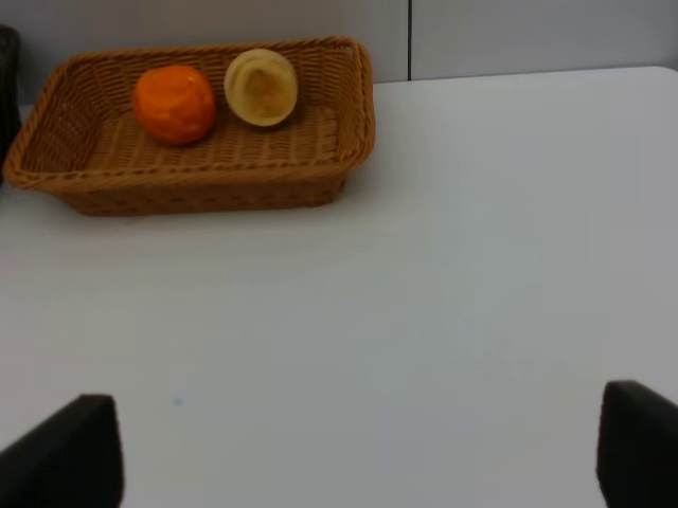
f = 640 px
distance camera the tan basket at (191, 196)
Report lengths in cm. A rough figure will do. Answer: Approximately 51 cm.
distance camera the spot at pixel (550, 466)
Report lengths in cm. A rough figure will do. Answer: Approximately 37 cm.
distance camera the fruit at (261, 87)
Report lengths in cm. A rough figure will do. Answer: Approximately 56 cm.
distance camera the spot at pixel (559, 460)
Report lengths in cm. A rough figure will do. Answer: Approximately 37 cm.
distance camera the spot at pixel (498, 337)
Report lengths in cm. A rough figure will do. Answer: Approximately 43 cm.
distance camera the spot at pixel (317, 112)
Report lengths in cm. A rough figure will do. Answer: Approximately 62 cm.
